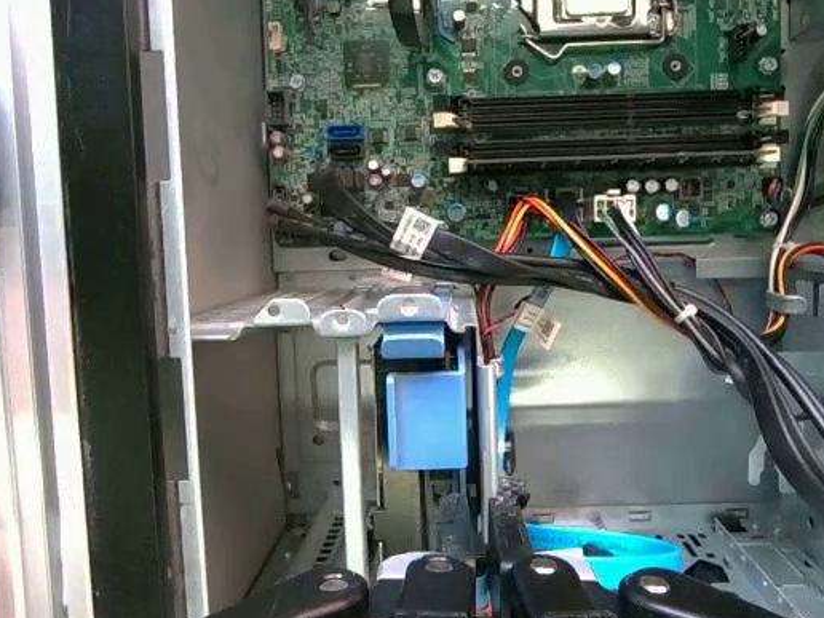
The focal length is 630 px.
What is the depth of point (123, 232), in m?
0.152
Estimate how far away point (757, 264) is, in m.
0.309
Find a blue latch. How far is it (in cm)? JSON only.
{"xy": [428, 403], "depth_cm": 17.0}
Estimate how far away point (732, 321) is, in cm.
25.1
